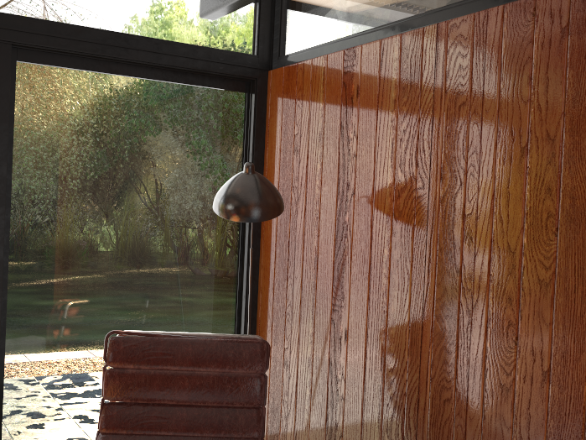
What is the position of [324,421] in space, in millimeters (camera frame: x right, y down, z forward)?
(124, 779, 2864)

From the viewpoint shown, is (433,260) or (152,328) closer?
(433,260)

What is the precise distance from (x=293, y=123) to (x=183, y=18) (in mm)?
646

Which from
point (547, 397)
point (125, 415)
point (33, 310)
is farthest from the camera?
point (33, 310)

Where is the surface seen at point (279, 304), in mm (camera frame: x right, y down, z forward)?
(-57, 363, 3209)

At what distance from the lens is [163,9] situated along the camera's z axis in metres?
3.14

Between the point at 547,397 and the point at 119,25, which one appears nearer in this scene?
the point at 547,397

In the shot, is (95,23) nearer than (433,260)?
No

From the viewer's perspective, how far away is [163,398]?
8.64 feet

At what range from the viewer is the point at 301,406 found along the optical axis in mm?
3021

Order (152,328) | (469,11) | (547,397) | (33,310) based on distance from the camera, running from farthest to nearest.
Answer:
1. (152,328)
2. (33,310)
3. (469,11)
4. (547,397)

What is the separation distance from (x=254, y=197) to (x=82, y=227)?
84 cm

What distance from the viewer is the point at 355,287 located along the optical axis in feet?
8.91

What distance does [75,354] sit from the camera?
306cm

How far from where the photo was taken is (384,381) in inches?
100

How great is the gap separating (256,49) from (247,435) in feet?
5.55

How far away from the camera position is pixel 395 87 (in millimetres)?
2543

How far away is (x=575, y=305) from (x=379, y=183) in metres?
0.92

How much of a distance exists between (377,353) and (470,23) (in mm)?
1141

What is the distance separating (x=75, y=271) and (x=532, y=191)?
6.18 feet

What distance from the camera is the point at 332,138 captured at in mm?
2883

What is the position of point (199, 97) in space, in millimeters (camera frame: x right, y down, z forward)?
(-410, -534, 3282)

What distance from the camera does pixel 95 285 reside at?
10.1ft
